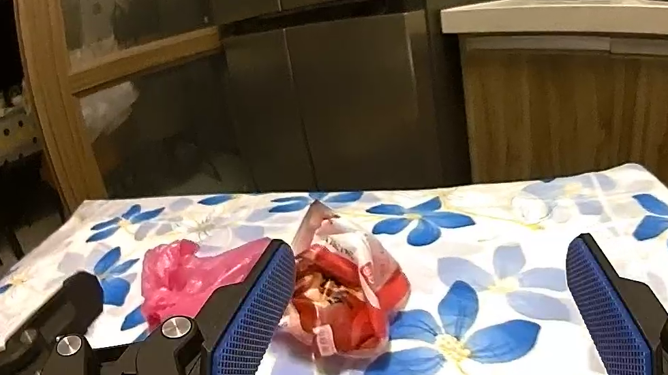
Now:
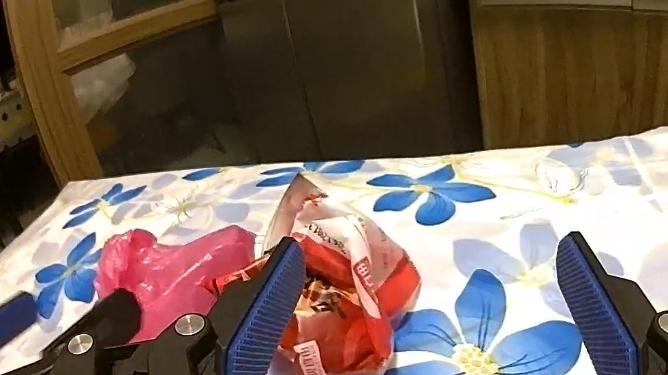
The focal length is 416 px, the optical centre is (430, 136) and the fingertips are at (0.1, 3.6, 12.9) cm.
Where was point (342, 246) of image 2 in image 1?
[351, 254]
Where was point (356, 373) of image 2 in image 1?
[360, 351]
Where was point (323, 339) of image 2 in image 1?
[335, 325]
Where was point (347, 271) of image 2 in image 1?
[355, 273]
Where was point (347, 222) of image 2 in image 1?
[356, 236]
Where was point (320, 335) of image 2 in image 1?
[332, 321]
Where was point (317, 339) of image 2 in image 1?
[331, 324]
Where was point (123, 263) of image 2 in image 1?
[172, 265]
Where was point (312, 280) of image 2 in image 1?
[327, 280]
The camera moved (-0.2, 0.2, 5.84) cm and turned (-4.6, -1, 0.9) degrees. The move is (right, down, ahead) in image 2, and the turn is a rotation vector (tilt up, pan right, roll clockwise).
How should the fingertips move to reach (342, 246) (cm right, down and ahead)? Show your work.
In image 1: (351, 254)
Lens distortion: too large to triangulate
Depth by eye ≈ 16.6 cm
Right of the camera ≈ -3.6 cm
Down from the camera ≈ 4.6 cm
From the fingertips = (right, down, depth) − fingertips = (-3.6, 4.6, 16.6) − (0.1, 3.6, 12.9) = (-3.7, 1.0, 3.7) cm
Between the fingers? no
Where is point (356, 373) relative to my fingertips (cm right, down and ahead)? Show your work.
In image 1: (360, 351)
Lens distortion: large, but it has little effect on this depth
Without the rotation = (360, 351) rotated by (4.6, 1, -0.9) degrees = (373, 311)
Shift in y = 311 − 373 = -62 px
Pixels from centre = 311 − 136 = 175 px
Depth = (focal length × move down − pixels from centre × move ahead) / shift = (416 × 0.2 − 175 × 5.84) / (-62) = (83.2 − 1022) / (-62) = -938.8 / (-62) = 15.1 cm
Right of the camera ≈ -3.1 cm
Down from the camera ≈ 9.9 cm
From the fingertips = (right, down, depth) − fingertips = (-3.1, 9.9, 15.1) − (0.1, 3.6, 12.9) = (-3.2, 6.3, 2.2) cm
Between the fingers? no
